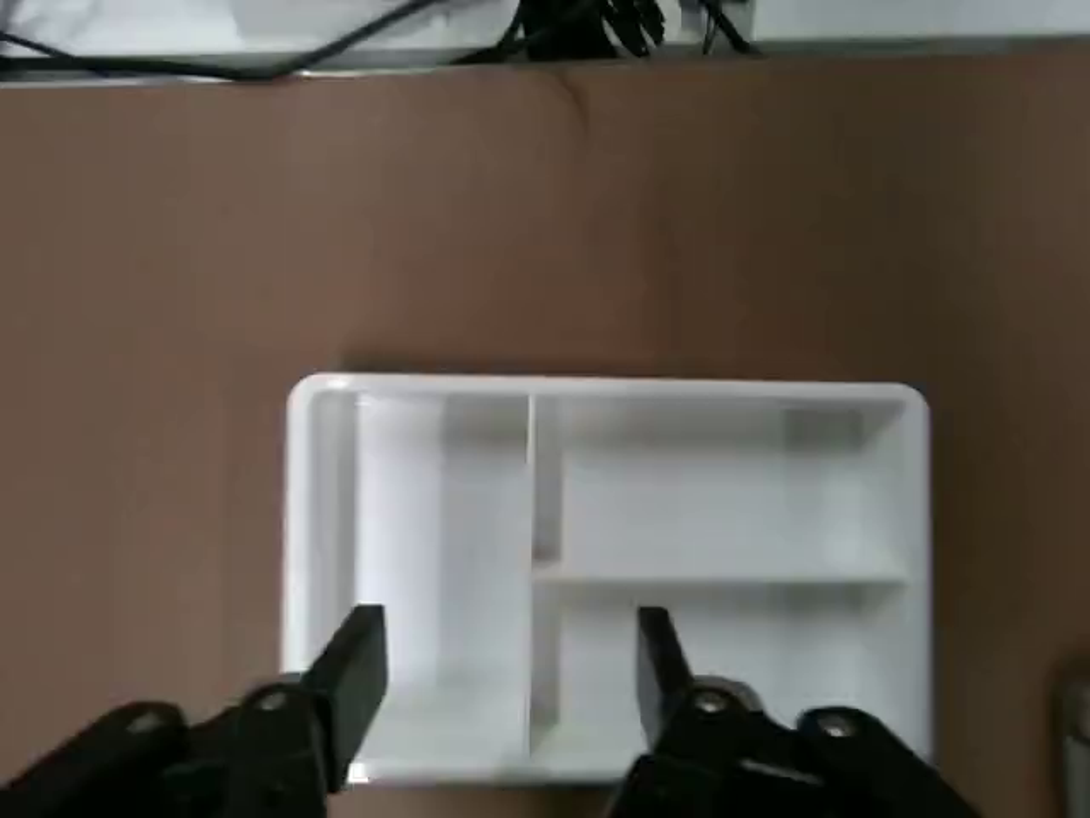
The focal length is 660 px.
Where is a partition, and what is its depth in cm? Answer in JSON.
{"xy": [613, 570], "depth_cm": 27.2}
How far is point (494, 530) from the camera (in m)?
0.27
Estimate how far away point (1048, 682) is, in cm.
27.8
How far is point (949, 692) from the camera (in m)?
0.28
